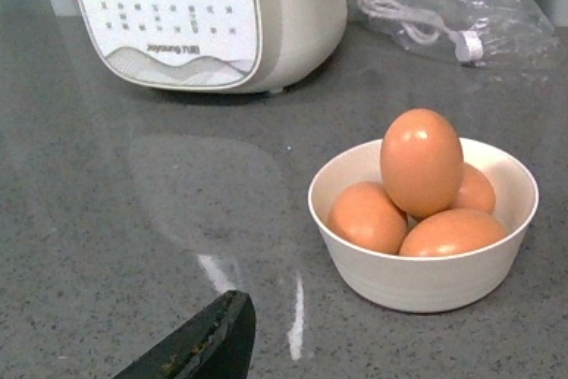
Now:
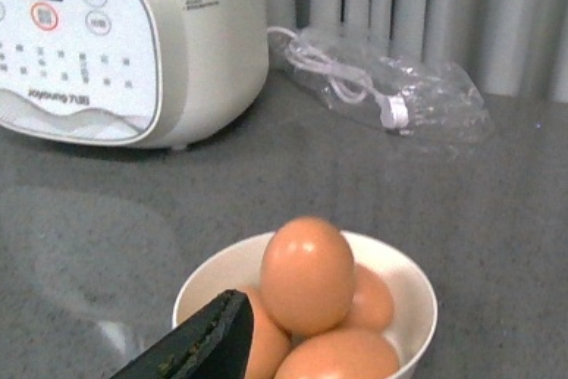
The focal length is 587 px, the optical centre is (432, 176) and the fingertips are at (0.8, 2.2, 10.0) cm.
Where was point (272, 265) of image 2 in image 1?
[390, 153]
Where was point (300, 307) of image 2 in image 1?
[417, 189]
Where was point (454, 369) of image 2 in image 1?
[553, 250]
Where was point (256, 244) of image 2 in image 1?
[367, 148]
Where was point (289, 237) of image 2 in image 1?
[403, 128]
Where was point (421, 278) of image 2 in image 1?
[520, 167]
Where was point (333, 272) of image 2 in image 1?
[446, 156]
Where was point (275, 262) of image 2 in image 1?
[392, 150]
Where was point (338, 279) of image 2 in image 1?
[450, 164]
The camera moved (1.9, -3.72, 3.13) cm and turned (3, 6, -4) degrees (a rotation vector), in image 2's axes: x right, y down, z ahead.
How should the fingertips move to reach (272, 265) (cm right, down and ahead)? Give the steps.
In image 1: (390, 153)
Lens distortion: small
With the camera's turn undone = (390, 153) rotated by (-3, -6, 4) degrees = (328, 179)
Parallax in y = 179 - 265 = -86 px
Pixels from centre = 179 - 176 = 3 px
Depth = (focal length * move down - pixels from centre * move ahead) / parallax = (587 * (-3.72) - 3 * 3.13) / (-86) = (-2183.64 - 9.39) / (-86) = -2193.03 / (-86) = 25.5 cm
Right of the camera = (x - centre x) * depth / focal length = (272 - 432) * 25.5 / 587 = -7.0 cm
Down from the camera = (y - centre y) * depth / focal length = (265 - 176) * 25.5 / 587 = 3.9 cm
Offset = (right, down, depth) - fingertips = (-7.0, 3.9, 25.5) - (0.8, 2.2, 10.0) = (-7.8, 1.7, 15.5) cm
Would the fingertips close on that exact spot? no
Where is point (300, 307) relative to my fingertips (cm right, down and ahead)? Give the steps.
In image 1: (417, 189)
Lens distortion: small
With the camera's turn undone = (417, 189) rotated by (-3, -6, 4) degrees = (353, 217)
Parallax in y = 217 - 307 = -90 px
Pixels from centre = 217 - 176 = 41 px
Depth = (focal length * move down - pixels from centre * move ahead) / parallax = (587 * (-3.72) - 41 * 3.13) / (-90) = (-2183.64 - 128.33) / (-90) = -2311.97 / (-90) = 25.7 cm
Right of the camera = (x - centre x) * depth / focal length = (300 - 432) * 25.7 / 587 = -5.8 cm
Down from the camera = (y - centre y) * depth / focal length = (307 - 176) * 25.7 / 587 = 5.7 cm
Offset = (right, down, depth) - fingertips = (-5.8, 5.7, 25.7) - (0.8, 2.2, 10.0) = (-6.6, 3.5, 15.7) cm
Would the fingertips close on that exact spot? no
